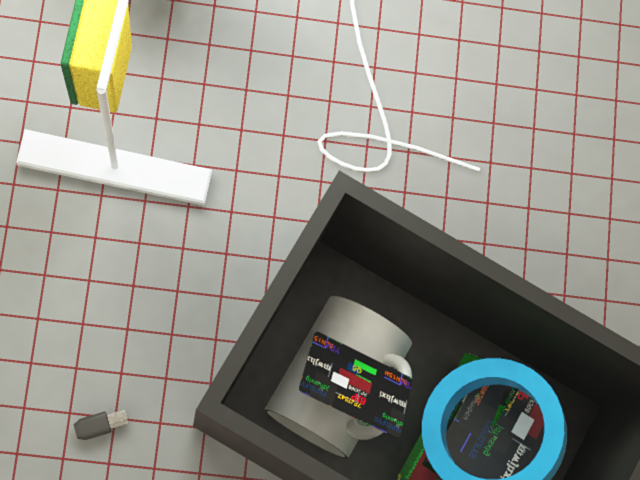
longest extent of the card seen at (356, 384) = 85 millimetres
distance the box seen at (498, 443) to the plug seen at (99, 424) = 317 millimetres
lens-to-plug seen at (99, 424) distance = 1013 millimetres
